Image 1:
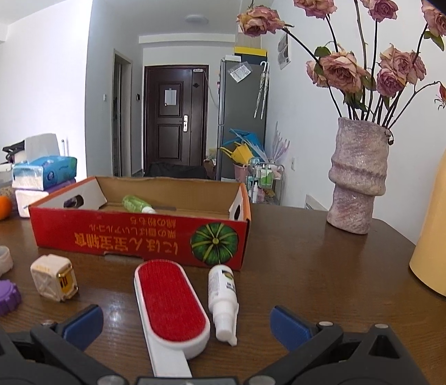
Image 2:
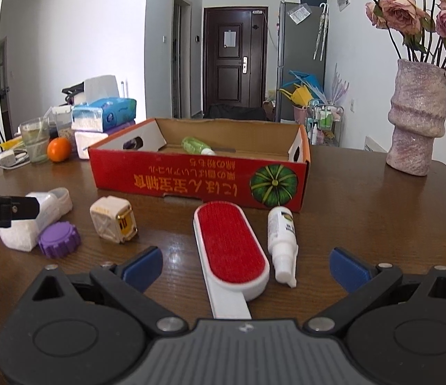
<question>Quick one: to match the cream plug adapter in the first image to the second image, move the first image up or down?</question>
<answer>up</answer>
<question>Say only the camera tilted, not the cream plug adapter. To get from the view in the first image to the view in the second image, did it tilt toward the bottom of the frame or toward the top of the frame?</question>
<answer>toward the bottom of the frame</answer>
